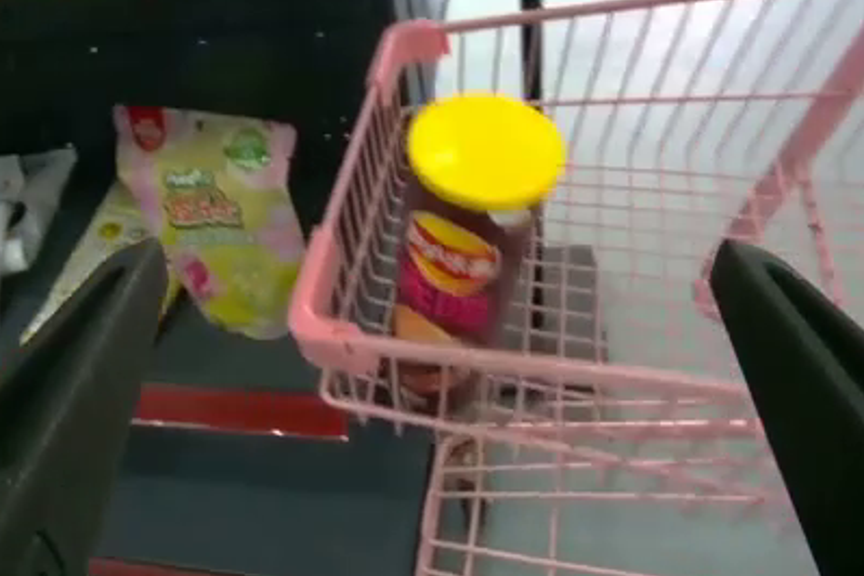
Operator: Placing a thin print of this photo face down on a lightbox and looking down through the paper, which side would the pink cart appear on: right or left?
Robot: Left.
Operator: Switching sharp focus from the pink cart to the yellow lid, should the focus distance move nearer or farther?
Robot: Nearer.
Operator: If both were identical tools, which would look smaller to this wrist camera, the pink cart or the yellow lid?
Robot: The pink cart.
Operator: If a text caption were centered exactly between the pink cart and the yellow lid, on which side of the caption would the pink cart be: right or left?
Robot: Right.
